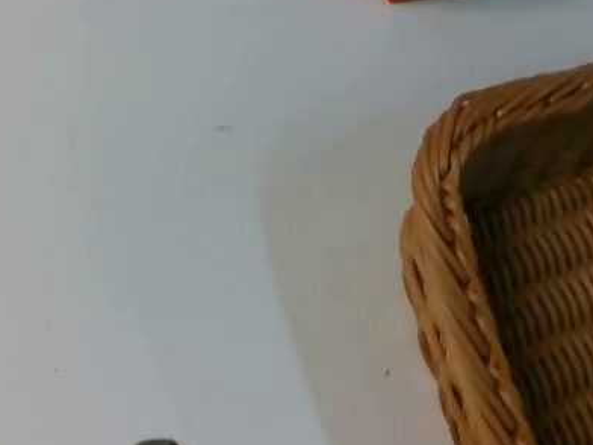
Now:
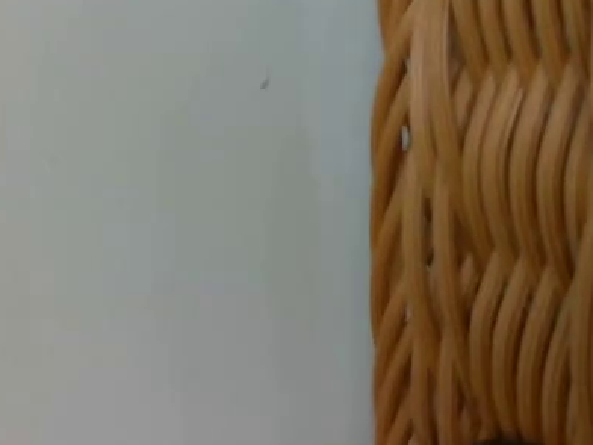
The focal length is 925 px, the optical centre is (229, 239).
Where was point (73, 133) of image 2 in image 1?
[284, 427]
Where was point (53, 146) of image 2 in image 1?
[273, 437]
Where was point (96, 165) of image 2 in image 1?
out of view
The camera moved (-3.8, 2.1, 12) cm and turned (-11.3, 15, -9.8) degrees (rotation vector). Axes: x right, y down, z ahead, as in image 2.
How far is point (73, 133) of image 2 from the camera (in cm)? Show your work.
Same point in image 1: (284, 427)
Lens distortion: small
Without the rotation = (284, 427) rotated by (11.3, -15, 9.8) degrees = (23, 230)
Disparity in y = 230 - 133 = 97 px
Pixels from centre = 230 - 239 = -9 px
Depth = (focal length * move down - pixels from centre * move ahead) / disparity = (925 * 2.1 - (-9) * 12) / 97 = (1942.5 - (-108)) / 97 = 2050.5 / 97 = 21.1 cm
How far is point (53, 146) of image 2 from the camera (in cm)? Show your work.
Same point in image 1: (273, 437)
Lens distortion: small
Without the rotation = (273, 437) rotated by (11.3, -15, 9.8) degrees = (11, 238)
Disparity in y = 238 - 146 = 92 px
Pixels from centre = 238 - 239 = -1 px
Depth = (focal length * move down - pixels from centre * move ahead) / disparity = (925 * 2.1 - (-1) * 12) / 92 = (1942.5 - (-12)) / 92 = 1954.5 / 92 = 21.2 cm
